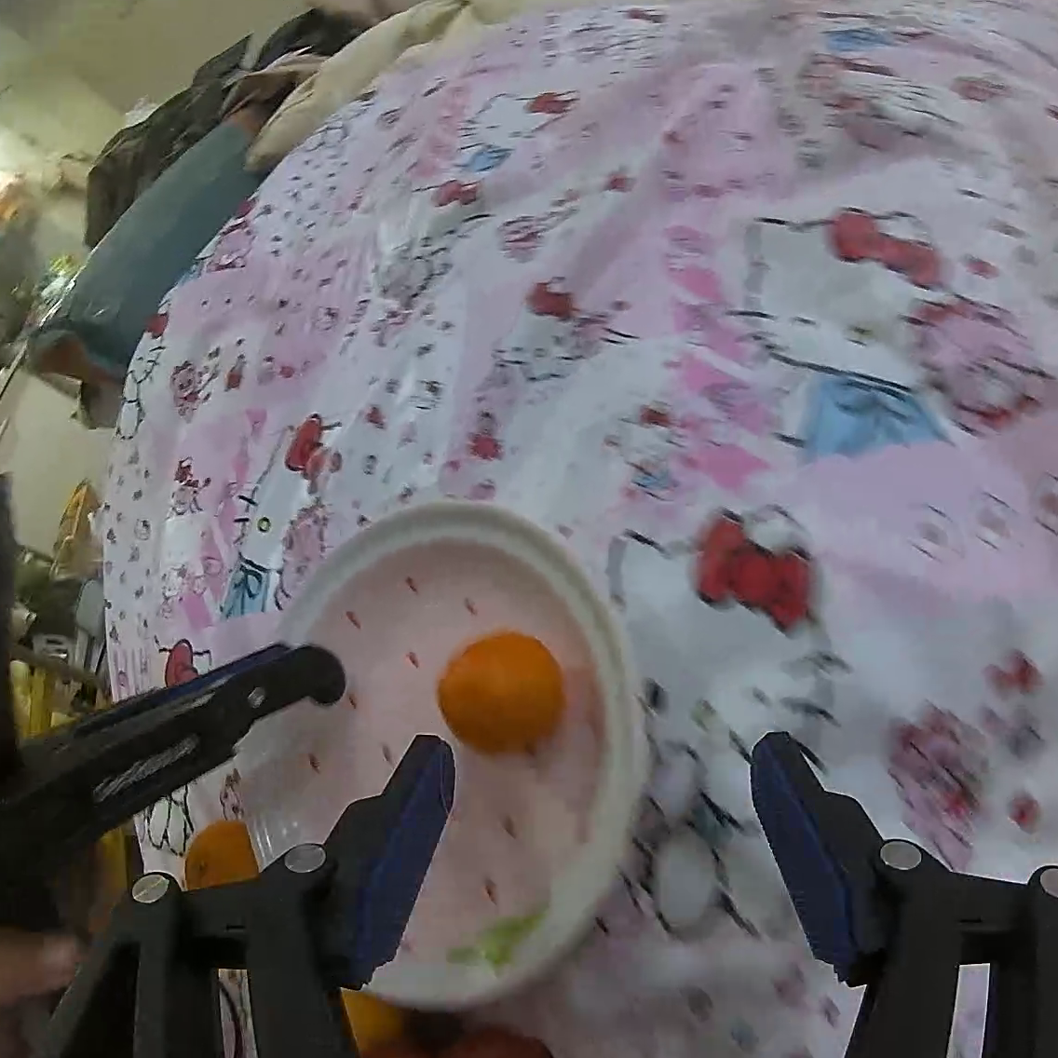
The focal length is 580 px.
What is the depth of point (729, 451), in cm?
19.5
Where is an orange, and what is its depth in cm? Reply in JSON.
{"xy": [501, 691], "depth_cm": 17.8}
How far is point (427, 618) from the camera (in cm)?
24.2
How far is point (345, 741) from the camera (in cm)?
24.0
